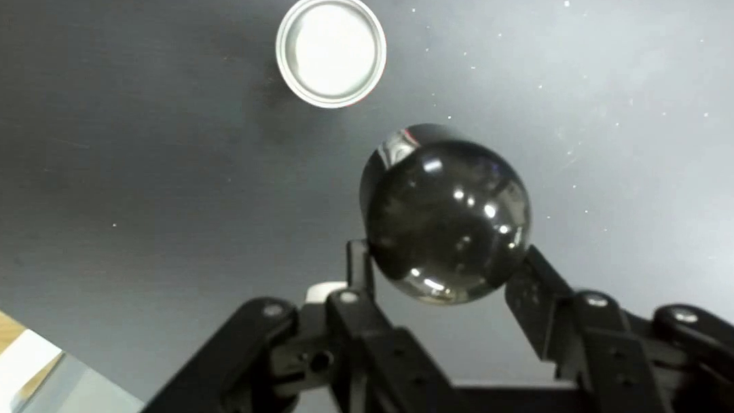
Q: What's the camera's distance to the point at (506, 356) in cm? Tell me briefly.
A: Looks like 45.6 centimeters.
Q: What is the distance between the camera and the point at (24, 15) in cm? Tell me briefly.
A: The camera is 34.9 centimeters from the point at (24, 15).
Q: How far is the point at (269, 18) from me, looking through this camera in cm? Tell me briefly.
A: It's about 36.0 centimeters away.
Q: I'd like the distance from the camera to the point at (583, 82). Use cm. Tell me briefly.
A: The point at (583, 82) sits about 38.7 centimeters away.
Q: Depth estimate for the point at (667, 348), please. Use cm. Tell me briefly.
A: Somewhere near 11.6 centimeters.
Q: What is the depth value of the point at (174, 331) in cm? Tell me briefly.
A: I'd estimate 42.8 centimeters.
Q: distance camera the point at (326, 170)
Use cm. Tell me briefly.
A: Its depth is about 39.5 centimeters.
